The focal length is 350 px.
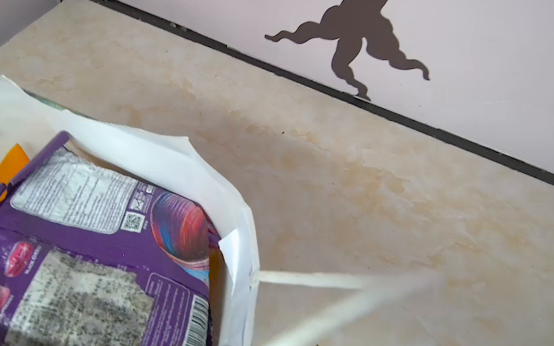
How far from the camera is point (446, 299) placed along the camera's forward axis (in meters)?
0.424

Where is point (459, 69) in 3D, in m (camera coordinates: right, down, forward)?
(0.238, -0.132, 0.529)

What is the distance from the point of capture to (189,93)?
0.542 meters

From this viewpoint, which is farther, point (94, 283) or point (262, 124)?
point (262, 124)

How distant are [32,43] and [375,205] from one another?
0.617 m

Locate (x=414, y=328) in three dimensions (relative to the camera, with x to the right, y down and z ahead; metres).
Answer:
(0.136, 0.151, 0.401)

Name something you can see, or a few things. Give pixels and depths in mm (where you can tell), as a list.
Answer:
- purple pouch (73, 277): 164 mm
- white cord handle (294, 334)

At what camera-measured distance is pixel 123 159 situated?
199 millimetres

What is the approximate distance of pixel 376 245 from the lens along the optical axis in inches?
17.59

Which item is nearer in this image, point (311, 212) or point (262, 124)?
point (311, 212)

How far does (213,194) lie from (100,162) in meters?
0.081

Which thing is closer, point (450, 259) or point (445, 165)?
point (450, 259)

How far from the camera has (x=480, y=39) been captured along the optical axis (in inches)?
19.53

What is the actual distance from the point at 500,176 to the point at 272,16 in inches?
15.13

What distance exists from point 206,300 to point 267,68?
0.492 meters

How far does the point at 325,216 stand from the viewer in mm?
458

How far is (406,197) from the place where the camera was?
1.609 ft

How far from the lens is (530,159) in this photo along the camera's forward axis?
57.5cm
